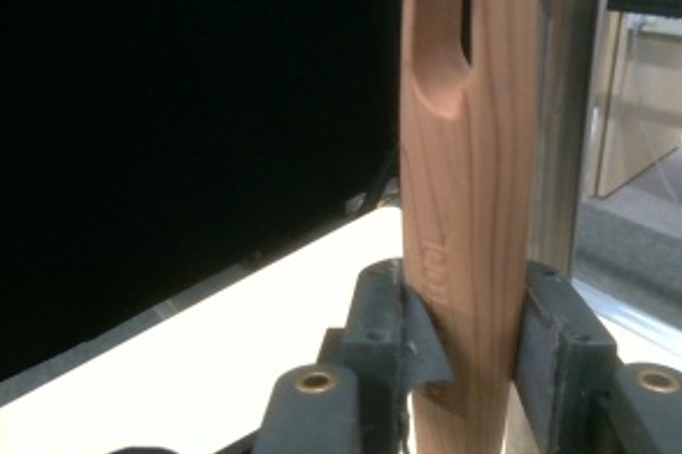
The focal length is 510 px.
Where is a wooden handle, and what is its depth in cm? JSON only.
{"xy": [469, 278], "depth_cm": 8.6}
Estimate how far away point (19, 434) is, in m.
0.49
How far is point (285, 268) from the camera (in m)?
0.65
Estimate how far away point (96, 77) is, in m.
0.54
